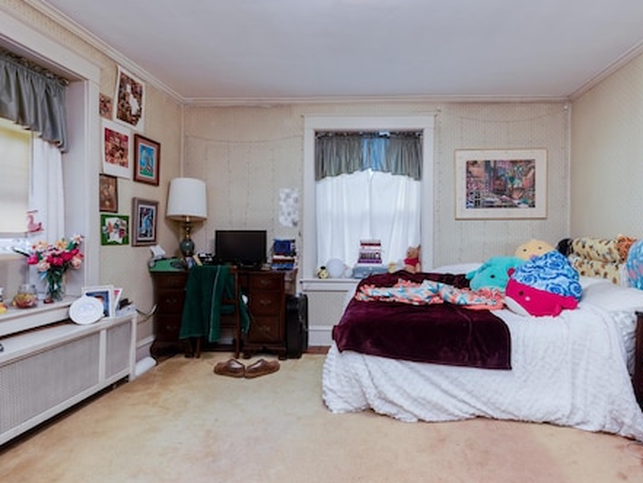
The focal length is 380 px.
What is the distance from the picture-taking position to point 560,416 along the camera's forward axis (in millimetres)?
2180

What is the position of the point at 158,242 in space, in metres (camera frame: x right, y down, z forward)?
(-1.55, 0.00, 3.91)

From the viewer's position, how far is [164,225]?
401 cm

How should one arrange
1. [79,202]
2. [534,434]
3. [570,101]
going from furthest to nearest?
1. [570,101]
2. [79,202]
3. [534,434]

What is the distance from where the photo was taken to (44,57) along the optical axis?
262cm

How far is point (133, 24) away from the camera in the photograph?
2.73 meters

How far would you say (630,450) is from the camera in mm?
1937

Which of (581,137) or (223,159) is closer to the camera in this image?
(581,137)

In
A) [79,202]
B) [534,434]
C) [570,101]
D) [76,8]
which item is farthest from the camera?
[570,101]

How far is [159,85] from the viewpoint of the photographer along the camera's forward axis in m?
3.81

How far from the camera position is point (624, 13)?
2215 millimetres

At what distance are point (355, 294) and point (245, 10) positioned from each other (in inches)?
83.8

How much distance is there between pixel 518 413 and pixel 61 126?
3619 mm

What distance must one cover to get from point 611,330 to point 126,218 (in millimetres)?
3677

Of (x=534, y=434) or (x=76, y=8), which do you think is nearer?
(x=534, y=434)

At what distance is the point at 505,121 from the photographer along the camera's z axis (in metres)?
3.83

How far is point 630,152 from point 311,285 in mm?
3096

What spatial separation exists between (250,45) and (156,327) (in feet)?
8.64

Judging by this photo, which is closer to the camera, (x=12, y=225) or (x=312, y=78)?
(x=12, y=225)

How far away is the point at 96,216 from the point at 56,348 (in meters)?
1.07

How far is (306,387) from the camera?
292 centimetres

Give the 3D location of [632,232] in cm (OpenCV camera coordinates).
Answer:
(247, -7, 280)

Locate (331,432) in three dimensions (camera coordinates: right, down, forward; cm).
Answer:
(7, 109, 226)
